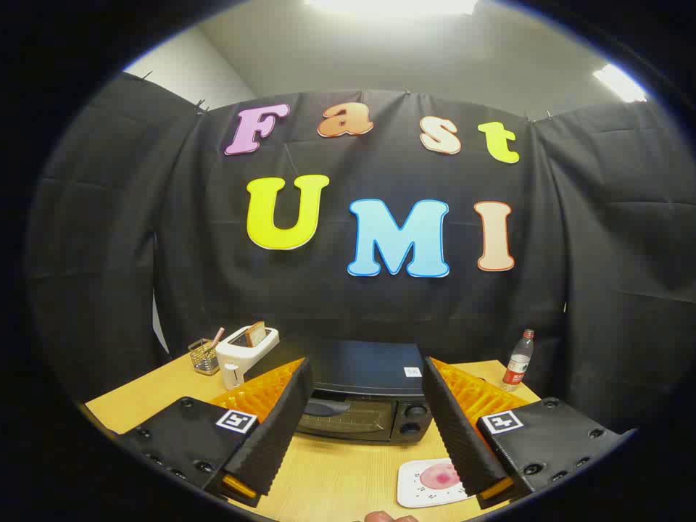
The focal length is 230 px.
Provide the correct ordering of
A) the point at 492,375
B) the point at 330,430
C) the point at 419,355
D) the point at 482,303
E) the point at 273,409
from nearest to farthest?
the point at 273,409, the point at 330,430, the point at 419,355, the point at 492,375, the point at 482,303

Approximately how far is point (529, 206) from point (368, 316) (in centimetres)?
83.1

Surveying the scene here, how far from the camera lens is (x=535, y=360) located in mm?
616

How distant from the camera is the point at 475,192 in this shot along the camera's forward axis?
766mm

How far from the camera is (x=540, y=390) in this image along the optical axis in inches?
22.54

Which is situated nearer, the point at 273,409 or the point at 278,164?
the point at 273,409

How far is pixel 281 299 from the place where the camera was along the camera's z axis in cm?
77.0

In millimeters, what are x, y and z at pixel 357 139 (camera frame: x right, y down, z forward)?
(22, -551, 805)

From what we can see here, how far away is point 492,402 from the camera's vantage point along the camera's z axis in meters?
0.069

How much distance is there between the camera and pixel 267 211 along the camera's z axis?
2.597ft

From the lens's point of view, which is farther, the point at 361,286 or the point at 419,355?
the point at 361,286

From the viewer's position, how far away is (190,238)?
0.795m

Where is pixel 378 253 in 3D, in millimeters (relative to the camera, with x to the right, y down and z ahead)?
(99, -29, 771)

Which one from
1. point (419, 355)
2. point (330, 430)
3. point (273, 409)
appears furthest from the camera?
point (419, 355)

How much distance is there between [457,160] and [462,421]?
38.67 inches

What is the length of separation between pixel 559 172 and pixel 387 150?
821 millimetres

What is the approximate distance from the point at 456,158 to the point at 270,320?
3.290 ft

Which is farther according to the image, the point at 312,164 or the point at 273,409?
the point at 312,164

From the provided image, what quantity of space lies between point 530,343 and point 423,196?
653 millimetres

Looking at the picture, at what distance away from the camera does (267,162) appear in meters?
0.810

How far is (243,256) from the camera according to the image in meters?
0.785

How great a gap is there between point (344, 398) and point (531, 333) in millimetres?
508

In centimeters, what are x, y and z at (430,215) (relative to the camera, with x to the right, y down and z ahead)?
(28.3, -18.3, 76.5)
